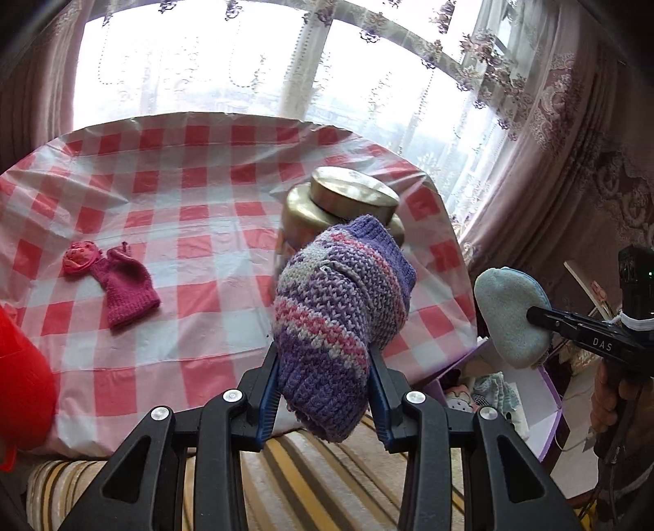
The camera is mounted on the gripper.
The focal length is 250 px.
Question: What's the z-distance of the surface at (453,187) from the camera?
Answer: 40.9in

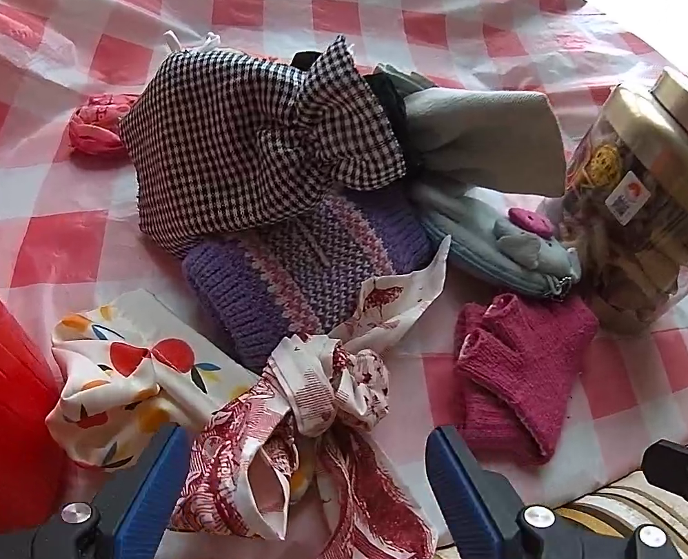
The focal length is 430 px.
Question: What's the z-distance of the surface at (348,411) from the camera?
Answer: 5.9in

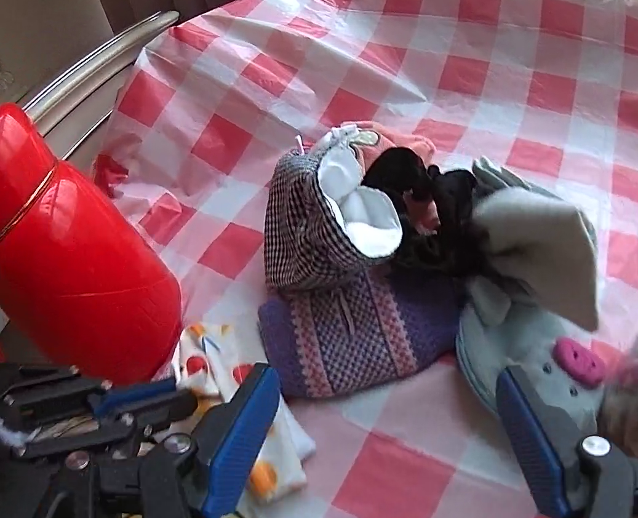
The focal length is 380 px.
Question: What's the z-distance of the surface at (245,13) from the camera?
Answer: 17.0in

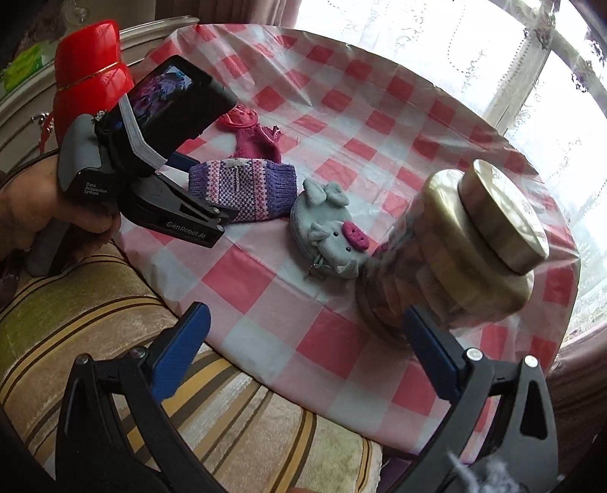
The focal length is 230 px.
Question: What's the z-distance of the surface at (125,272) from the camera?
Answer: 7.0in

